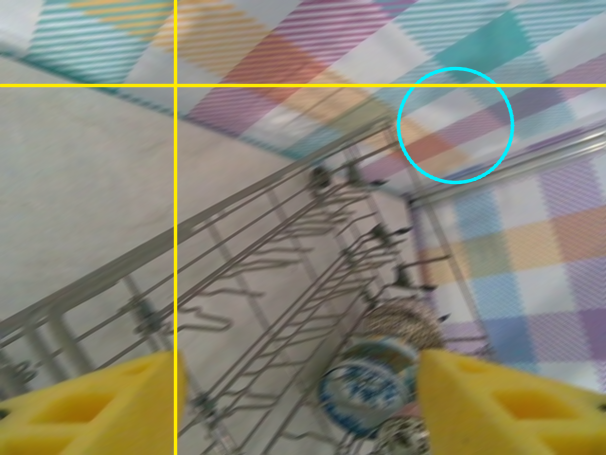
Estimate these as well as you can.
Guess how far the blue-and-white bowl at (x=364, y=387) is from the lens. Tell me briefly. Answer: Roughly 41.6 cm from the viewpoint.
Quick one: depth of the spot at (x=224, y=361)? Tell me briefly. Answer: Depth: 42.4 cm.
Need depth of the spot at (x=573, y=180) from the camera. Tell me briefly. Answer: Maybe 69.4 cm.
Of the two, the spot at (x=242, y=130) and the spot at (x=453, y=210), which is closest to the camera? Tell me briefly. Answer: It looks like the spot at (x=242, y=130) is nearer.
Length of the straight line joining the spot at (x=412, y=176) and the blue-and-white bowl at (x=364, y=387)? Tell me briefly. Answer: I'd say 46.4 cm.
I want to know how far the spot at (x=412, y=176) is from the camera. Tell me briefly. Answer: That's 74.9 cm.
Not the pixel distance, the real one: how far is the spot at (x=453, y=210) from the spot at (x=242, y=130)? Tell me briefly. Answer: Estimated: 54.8 cm.
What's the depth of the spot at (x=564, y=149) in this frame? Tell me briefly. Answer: 69.0 cm or so.
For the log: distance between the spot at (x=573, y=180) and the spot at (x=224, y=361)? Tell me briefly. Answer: The distance is about 70.6 cm.
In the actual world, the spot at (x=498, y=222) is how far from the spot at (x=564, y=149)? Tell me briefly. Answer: Close to 18.0 cm.
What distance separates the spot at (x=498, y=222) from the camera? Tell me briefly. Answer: Looks like 78.2 cm.
